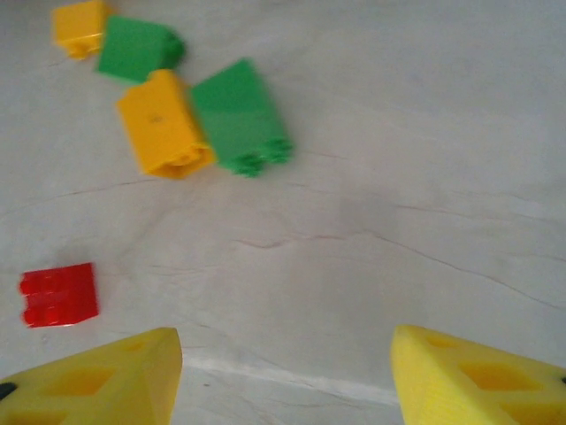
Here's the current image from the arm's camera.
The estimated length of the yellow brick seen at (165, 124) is 1.9 inches.
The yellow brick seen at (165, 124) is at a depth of 6.2 inches.
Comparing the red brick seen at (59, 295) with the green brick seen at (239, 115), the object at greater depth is the red brick.
